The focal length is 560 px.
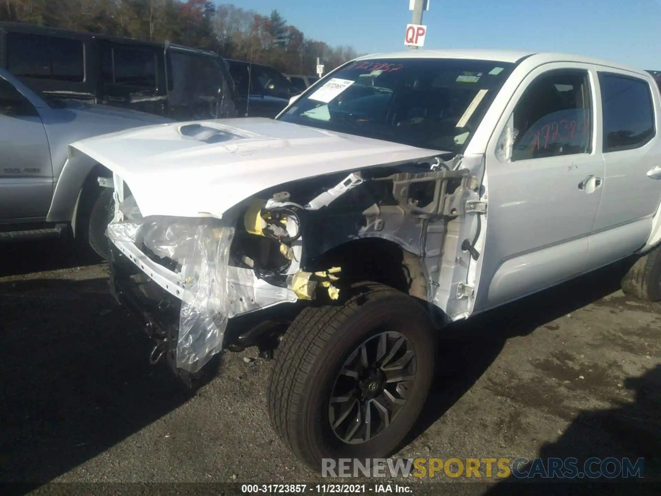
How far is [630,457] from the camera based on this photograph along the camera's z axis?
2.95 metres

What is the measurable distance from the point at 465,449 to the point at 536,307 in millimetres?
2271

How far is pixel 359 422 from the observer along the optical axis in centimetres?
259

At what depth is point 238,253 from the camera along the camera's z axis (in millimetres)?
2270

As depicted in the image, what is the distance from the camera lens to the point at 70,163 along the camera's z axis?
394 cm

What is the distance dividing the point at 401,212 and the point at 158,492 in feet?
5.35

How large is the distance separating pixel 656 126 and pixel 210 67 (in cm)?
562

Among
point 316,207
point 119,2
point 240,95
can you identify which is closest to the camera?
point 316,207

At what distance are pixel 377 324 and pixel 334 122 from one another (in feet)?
5.30

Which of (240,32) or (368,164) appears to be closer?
(368,164)

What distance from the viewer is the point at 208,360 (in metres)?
2.28

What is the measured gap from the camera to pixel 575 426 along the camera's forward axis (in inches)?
125

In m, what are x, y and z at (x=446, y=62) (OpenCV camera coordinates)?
(0.73, -1.16, 3.49)

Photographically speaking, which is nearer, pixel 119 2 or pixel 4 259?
pixel 4 259

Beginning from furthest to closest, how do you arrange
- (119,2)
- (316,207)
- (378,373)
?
1. (119,2)
2. (378,373)
3. (316,207)

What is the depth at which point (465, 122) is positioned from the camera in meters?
3.03

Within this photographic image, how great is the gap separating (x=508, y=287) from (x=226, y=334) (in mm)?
1686

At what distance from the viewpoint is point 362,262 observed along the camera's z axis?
276cm

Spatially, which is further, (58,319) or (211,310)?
(58,319)

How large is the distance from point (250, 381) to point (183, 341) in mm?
1174

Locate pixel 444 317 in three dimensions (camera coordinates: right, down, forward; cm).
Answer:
(59, 36, 289)

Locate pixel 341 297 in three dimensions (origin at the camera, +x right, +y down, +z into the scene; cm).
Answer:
(5, 21, 240)

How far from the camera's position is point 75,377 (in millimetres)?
3219
